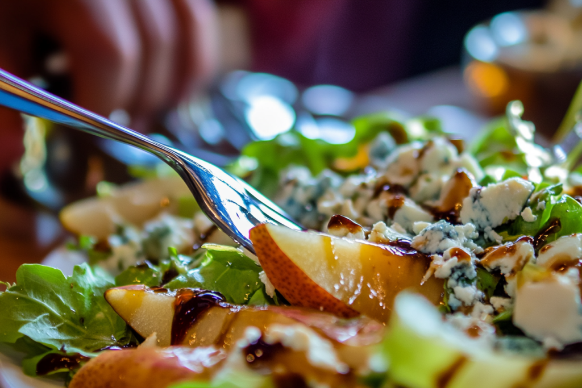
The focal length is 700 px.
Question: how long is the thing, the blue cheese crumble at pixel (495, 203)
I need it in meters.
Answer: Approximately 0.025 meters

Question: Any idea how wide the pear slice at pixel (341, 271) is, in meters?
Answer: Approximately 0.021 meters

